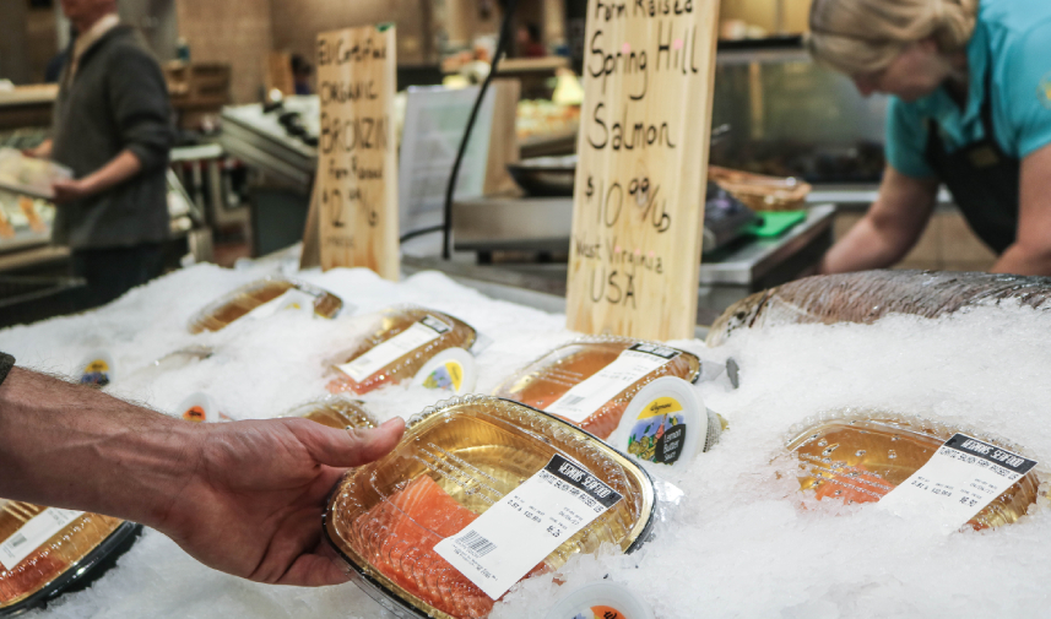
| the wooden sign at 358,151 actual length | 35 centimetres. |
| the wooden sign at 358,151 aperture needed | 11 centimetres. |
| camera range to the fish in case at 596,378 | 108 centimetres. |
